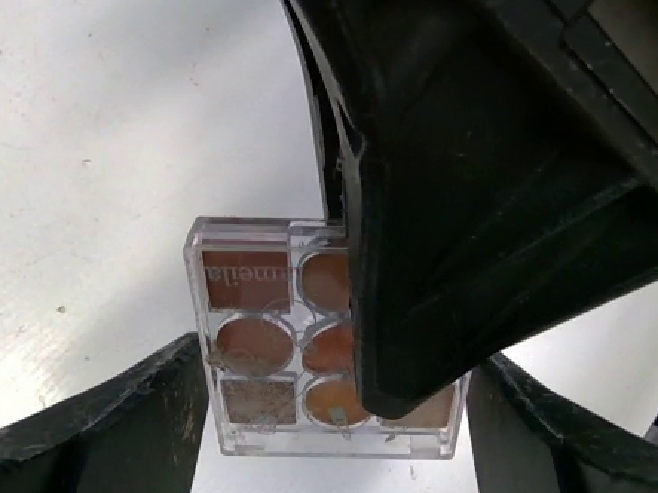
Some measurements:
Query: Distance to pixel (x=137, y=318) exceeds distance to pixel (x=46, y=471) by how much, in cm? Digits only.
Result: 18.2
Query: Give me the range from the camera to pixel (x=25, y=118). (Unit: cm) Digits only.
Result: 25.5
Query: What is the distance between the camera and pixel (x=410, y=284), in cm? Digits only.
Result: 10.5
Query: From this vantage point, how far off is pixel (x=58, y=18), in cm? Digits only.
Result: 26.8
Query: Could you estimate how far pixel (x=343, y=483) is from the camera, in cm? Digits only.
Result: 27.0
